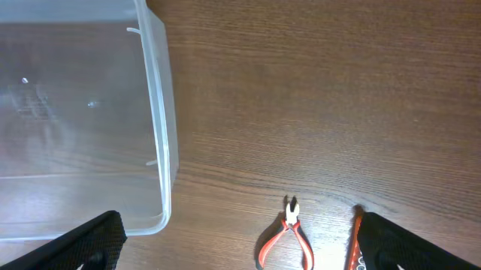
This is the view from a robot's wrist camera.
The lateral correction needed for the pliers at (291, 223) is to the right.
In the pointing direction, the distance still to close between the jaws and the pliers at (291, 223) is 173 mm.
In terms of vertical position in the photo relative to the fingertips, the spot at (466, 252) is further down.
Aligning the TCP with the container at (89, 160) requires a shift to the left.
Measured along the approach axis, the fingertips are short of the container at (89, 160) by 221 mm.
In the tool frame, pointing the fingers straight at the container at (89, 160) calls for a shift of 211 mm left and 103 mm down.
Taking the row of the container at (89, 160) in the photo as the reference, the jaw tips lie below it.
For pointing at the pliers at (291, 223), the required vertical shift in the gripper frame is down.
